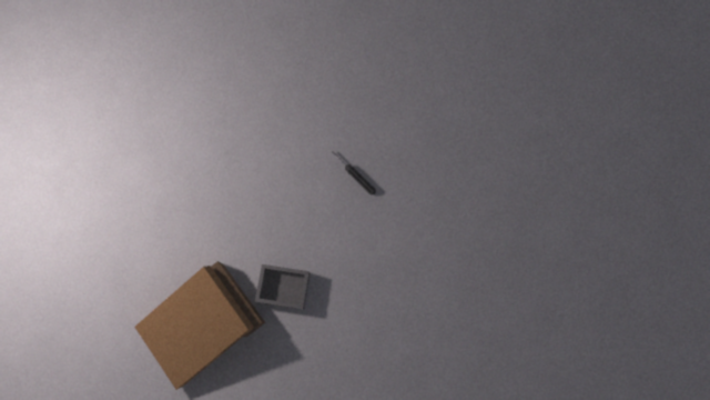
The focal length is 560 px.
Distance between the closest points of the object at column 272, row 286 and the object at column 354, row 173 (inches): 6.5 inches
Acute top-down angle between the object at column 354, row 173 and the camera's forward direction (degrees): 40 deg
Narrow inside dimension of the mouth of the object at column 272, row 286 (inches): 1.9 inches
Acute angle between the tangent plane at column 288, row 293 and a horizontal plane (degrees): 0 deg
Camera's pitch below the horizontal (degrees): 77 deg
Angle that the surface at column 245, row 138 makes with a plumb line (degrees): 90 deg
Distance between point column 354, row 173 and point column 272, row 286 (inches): 9.1 inches
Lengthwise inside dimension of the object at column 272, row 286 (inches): 2.6 inches
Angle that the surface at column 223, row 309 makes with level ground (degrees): 16 deg
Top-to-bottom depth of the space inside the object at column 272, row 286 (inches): 0.8 inches
